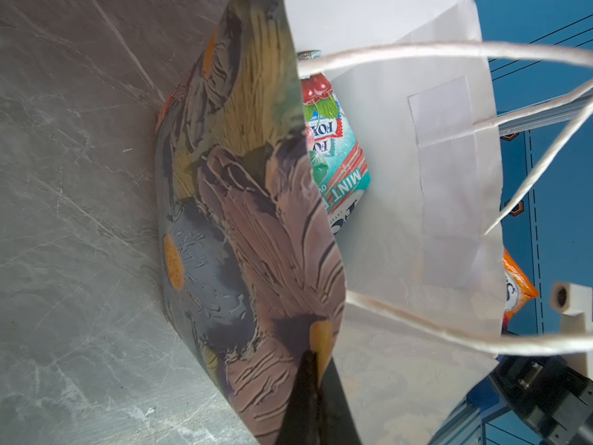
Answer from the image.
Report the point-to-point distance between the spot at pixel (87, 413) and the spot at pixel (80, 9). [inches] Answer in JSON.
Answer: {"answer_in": 13.4}
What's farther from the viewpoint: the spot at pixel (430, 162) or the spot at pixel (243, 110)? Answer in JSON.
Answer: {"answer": "spot at pixel (430, 162)"}
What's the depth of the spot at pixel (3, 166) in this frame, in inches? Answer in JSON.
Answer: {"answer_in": 9.2}
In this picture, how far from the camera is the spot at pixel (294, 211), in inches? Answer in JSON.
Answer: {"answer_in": 3.2}
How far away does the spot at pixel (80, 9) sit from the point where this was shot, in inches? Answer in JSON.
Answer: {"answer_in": 10.3}
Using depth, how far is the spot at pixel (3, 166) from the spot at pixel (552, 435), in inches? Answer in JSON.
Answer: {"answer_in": 20.7}
